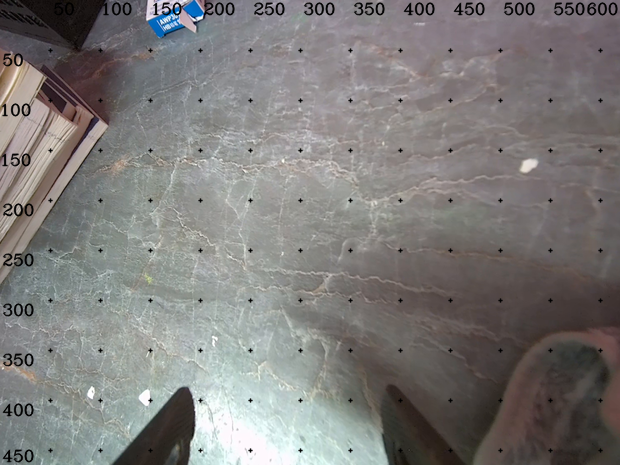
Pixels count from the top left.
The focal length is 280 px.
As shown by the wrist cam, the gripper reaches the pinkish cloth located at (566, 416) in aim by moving down.
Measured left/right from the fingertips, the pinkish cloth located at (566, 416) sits 11 centimeters to the right.
